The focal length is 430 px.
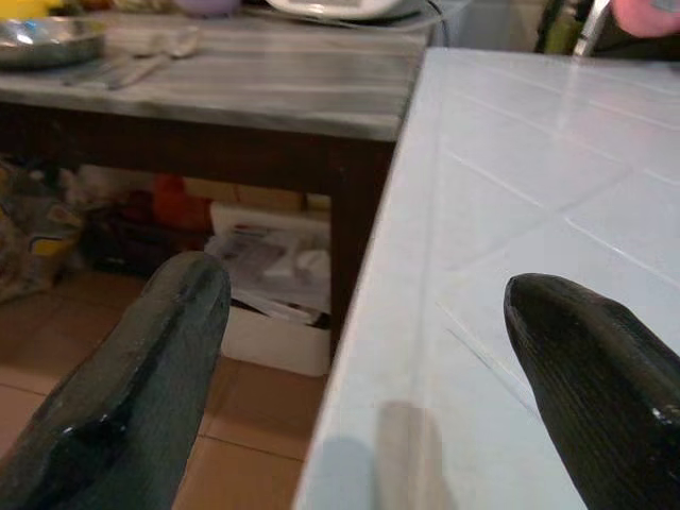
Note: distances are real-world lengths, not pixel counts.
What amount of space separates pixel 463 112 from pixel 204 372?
0.374 meters

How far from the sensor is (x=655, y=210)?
0.846 feet

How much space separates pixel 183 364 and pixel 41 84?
0.491 meters

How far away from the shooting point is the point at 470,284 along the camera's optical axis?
0.655 ft

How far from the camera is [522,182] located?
284 millimetres

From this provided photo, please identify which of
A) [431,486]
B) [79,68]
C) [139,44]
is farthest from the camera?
[139,44]

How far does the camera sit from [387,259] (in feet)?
0.702

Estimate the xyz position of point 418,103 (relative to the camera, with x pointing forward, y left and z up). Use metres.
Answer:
(0.411, -0.070, 0.144)

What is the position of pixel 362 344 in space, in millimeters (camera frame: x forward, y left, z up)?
(168, -7, -35)

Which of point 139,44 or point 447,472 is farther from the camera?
point 139,44

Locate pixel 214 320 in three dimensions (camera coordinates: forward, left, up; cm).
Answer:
(8.7, 2.6, -1.3)

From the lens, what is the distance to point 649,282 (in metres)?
0.204

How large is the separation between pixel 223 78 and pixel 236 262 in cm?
52.0

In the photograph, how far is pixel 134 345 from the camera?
0.065 metres

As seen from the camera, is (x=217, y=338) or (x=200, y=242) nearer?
(x=217, y=338)

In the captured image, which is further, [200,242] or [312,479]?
[200,242]

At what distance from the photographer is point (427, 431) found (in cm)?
13.7

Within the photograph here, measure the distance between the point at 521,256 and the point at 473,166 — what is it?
0.346 ft

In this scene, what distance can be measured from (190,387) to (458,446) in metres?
0.092

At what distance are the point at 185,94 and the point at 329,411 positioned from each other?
37.0 cm

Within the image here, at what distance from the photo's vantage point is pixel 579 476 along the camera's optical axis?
0.243 feet

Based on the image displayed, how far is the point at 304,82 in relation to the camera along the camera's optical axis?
17.62 inches

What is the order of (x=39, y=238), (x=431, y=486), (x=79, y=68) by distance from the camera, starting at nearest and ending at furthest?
(x=431, y=486), (x=79, y=68), (x=39, y=238)
